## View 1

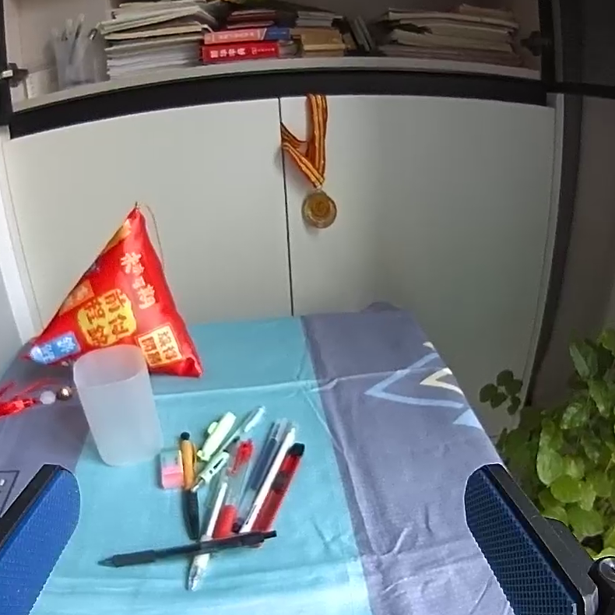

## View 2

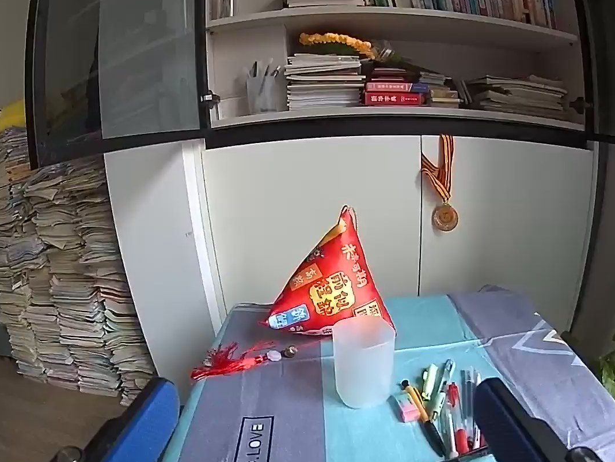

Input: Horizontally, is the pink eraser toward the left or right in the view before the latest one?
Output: Left.
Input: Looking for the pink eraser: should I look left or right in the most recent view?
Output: Right.
